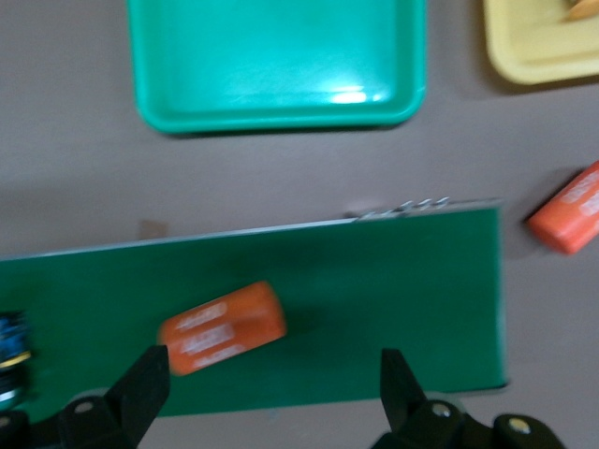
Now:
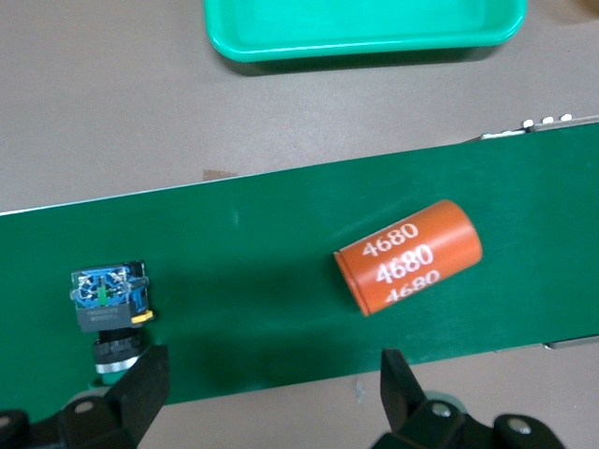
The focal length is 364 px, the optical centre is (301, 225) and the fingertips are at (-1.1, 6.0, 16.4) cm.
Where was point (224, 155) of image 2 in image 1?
[157, 208]
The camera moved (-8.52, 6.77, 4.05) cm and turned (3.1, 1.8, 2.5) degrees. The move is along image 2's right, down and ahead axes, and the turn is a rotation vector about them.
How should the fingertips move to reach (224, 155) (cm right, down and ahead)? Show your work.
Same point in image 1: (157, 208)
Lens distortion: small
With the camera's turn undone = (157, 208) rotated by (-3.1, -1.8, -2.5) degrees = (144, 234)
Disparity in x = 144 - 224 = -80 px
Pixels from centre = 144 - 301 = -157 px
Depth = (focal length * move right - pixels from centre * move ahead) / disparity = (364 * (-8.52) - (-157) * 4.05) / (-80) = (-3101.28 - (-635.85)) / (-80) = -2465.43 / (-80) = 30.8 cm
Right of the camera = (x - centre x) * depth / focal length = (224 - 301) * 30.8 / 364 = -6.5 cm
Down from the camera = (y - centre y) * depth / focal length = (155 - 225) * 30.8 / 364 = -5.9 cm
Offset = (right, down, depth) - fingertips = (-6.5, -5.9, 30.8) - (-1.1, 6.0, 16.4) = (-5.4, -11.9, 14.4) cm
If I closed now, would that point be between the fingertips? no
